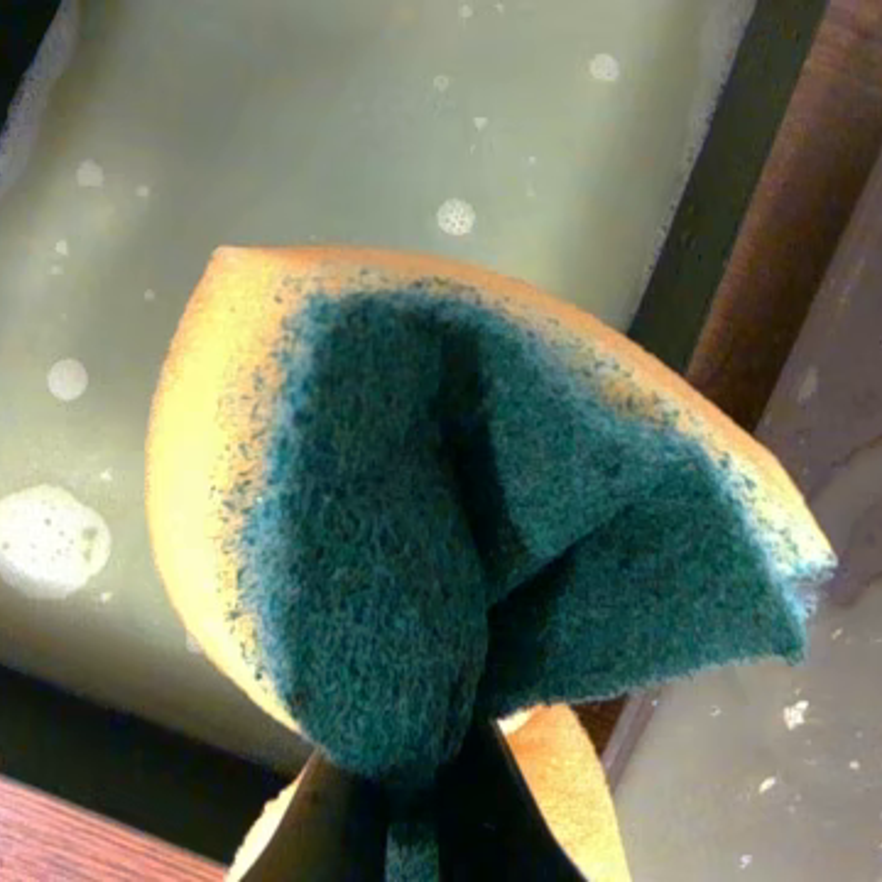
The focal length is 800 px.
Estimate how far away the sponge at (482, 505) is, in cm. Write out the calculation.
Actual size ~ 4.8 cm
Opposite edges: (377, 778), (561, 305)
Size in the image = sqrt((561 - 377)**2 + (778 - 305)**2) = 508 px
Depth = focal length * actual size / size in the image = 800 * 4.8 / 508 = 7.6 cm
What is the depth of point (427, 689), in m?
0.07
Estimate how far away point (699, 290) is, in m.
0.18
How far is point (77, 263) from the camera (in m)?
0.21
